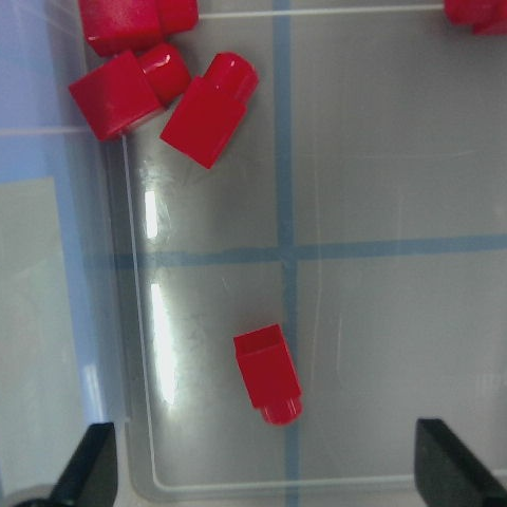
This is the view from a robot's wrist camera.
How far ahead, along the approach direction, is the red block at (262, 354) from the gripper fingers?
Around 123 millimetres.
